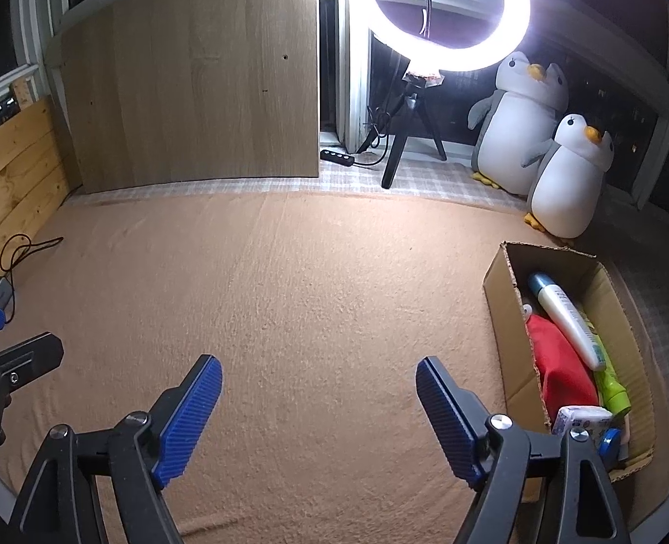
the tan blanket at (292, 282) behind the white tube at (569, 326) (depth): 104 millimetres
depth excess of the cardboard box at (506, 331) over the red pouch at (564, 370): 67 millimetres
far object the spot at pixel (399, 449) vs the wooden board at (200, 78): The wooden board at (200, 78)
the spot at pixel (295, 202) camera distance: 441 millimetres
farther from viewpoint the spot at pixel (184, 345) vs the spot at pixel (147, 96): The spot at pixel (147, 96)
the spot at pixel (266, 497) range from camera: 182 millimetres
